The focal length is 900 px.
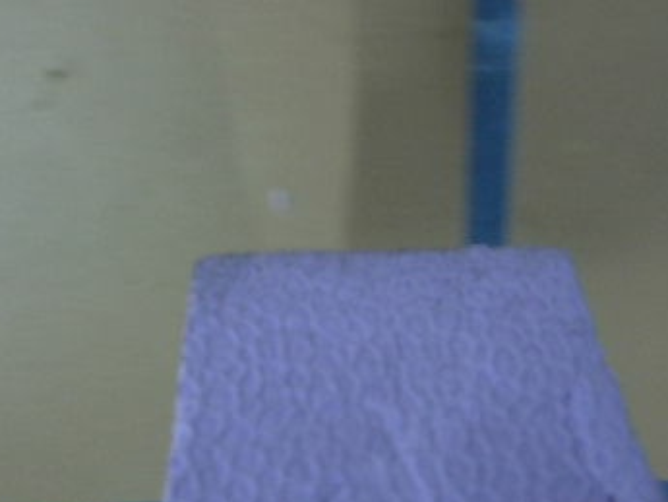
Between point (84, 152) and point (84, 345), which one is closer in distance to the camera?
point (84, 152)

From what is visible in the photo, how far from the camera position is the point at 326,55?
0.19 m

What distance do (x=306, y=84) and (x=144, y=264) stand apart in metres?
0.06

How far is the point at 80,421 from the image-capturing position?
0.24 meters

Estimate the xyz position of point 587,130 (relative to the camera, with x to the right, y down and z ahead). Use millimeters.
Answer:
(57, -27, 200)

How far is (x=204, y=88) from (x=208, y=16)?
16 mm

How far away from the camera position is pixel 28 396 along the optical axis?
0.768ft

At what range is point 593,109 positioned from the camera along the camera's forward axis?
19.8cm

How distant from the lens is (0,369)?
0.23 meters

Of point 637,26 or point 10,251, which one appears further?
point 10,251

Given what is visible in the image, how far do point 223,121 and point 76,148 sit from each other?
0.03m

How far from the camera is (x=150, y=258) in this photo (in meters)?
0.21

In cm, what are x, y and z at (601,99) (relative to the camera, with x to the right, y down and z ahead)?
(5.9, -3.3, 19.7)

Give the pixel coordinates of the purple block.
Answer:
(411,440)

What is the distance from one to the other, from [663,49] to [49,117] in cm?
13.4

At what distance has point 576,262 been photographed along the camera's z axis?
219 mm

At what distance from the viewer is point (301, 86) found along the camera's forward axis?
0.631 feet
